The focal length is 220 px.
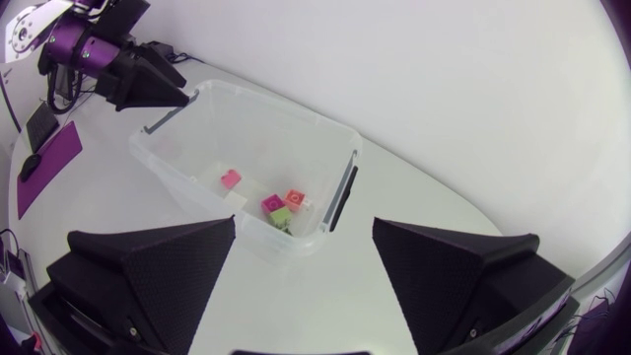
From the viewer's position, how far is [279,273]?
1.073 feet

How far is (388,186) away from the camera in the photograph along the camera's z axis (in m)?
0.48

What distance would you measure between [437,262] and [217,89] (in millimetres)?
384

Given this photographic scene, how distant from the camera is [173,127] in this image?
31.1 cm

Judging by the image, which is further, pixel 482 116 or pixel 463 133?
pixel 463 133

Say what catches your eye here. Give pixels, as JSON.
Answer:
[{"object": "container", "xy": [169, 163]}]

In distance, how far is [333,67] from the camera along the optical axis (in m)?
0.53

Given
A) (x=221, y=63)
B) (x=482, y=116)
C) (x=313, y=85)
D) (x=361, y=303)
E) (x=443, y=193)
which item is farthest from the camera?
(x=221, y=63)

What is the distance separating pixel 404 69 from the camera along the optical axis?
1.421 feet

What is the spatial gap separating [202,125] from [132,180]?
0.22 metres

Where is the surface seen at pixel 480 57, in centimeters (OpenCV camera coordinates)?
(35.3, -22.0, 31.2)

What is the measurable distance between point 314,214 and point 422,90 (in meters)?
0.36

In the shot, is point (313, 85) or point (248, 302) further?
point (313, 85)

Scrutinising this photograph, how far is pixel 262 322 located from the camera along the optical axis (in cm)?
26.8

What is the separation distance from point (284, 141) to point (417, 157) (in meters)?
0.38

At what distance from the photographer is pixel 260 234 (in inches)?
7.66

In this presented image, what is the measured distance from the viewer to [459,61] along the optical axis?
34.7 centimetres

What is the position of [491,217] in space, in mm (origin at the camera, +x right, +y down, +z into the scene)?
(550, 153, 486)
